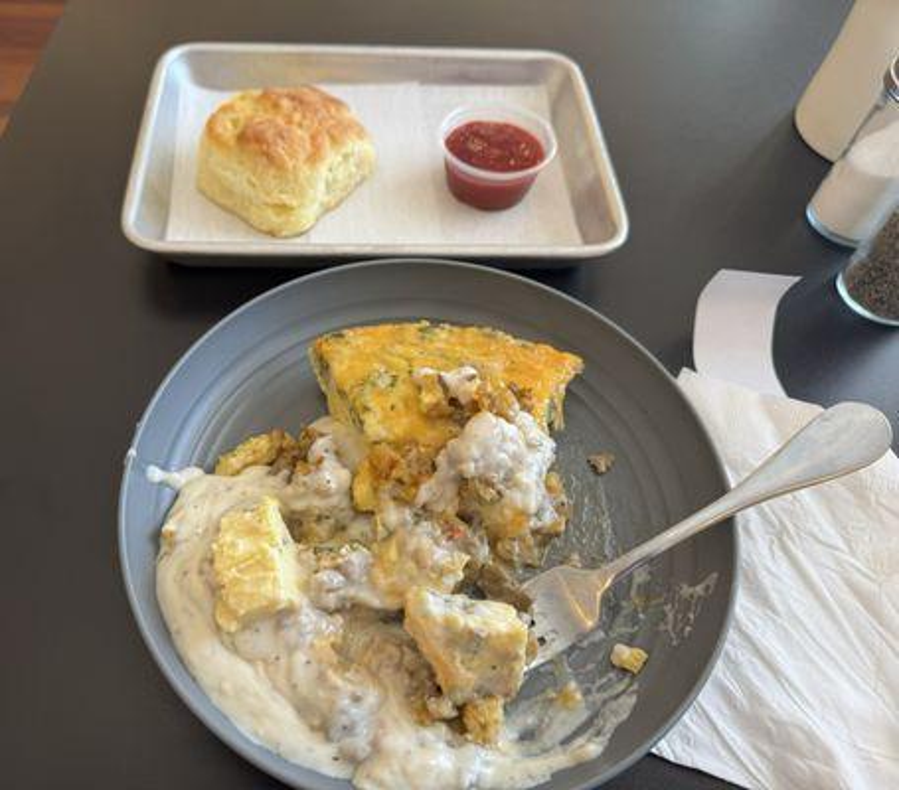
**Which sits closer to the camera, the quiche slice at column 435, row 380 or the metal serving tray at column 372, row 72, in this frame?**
The quiche slice

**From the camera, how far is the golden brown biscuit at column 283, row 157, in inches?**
21.2 inches

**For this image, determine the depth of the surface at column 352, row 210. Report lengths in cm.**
57.5 centimeters

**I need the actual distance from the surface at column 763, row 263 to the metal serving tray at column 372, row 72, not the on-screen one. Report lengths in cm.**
22.6 centimeters

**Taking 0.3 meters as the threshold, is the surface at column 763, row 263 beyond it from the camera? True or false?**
True

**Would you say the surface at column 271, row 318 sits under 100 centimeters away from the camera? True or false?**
True

